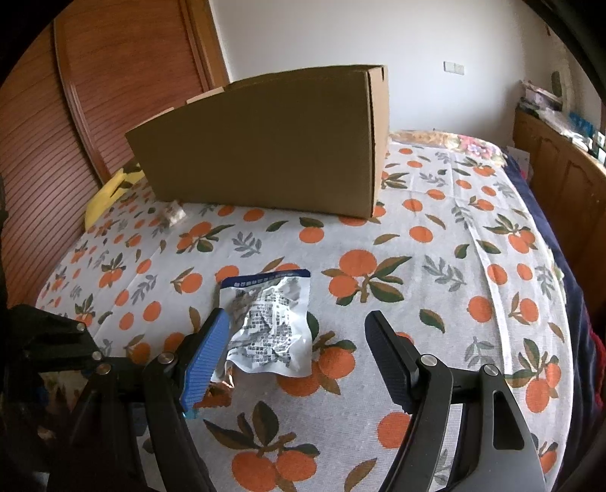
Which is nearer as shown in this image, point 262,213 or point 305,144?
point 305,144

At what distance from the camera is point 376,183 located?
18.2cm

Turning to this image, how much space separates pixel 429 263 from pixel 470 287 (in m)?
0.04

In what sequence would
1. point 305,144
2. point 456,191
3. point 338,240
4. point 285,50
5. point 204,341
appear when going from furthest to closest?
1. point 285,50
2. point 456,191
3. point 338,240
4. point 305,144
5. point 204,341

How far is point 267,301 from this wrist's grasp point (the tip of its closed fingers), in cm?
2.2

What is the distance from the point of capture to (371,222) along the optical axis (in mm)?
194

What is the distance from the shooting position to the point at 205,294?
169 mm

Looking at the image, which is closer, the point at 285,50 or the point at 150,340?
the point at 150,340

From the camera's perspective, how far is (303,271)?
16.6 cm

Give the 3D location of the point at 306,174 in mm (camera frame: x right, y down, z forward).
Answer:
(7, -63, 185)

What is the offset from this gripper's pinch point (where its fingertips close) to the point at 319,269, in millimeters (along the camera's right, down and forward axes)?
(15, -23, 39)

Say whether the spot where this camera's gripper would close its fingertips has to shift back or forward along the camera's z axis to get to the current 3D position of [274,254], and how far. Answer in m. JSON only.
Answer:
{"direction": "forward", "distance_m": 0.058}

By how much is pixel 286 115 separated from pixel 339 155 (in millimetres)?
49

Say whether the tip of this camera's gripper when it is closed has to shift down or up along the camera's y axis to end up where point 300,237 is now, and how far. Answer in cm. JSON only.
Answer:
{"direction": "up", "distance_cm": 4.8}

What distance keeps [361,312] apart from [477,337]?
3.16 inches

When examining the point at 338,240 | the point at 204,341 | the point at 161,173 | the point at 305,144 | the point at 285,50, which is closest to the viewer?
the point at 204,341

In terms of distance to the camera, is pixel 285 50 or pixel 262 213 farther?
pixel 285 50

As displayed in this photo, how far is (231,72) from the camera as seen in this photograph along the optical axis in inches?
66.29

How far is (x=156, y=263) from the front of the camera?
8.15 inches

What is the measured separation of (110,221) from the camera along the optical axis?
0.31 meters

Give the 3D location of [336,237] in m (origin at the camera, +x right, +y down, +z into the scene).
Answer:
(0.032, -0.011, 0.188)

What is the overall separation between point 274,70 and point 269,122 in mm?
2068

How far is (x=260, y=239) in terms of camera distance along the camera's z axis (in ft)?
0.67

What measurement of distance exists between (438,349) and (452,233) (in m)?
0.11

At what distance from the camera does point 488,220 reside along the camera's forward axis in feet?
0.55

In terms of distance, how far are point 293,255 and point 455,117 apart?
2.02 m

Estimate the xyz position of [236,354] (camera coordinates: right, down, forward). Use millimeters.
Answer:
(-34, 57, 117)
